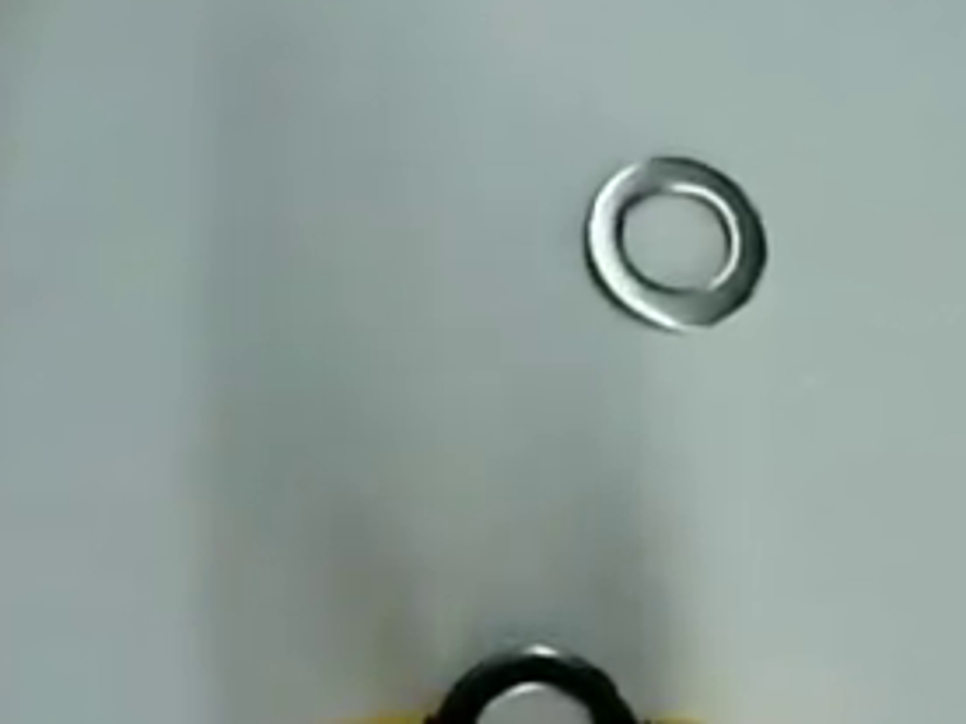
Q1. How far does the metal washer at 673,309 lie from the point of view of this shot? Tell me briefly.
A1. About 5.3 inches.

Q2. 0.7 inches wide hole, the metal washer at 673,309 pass or not
(yes/no)
A2. no

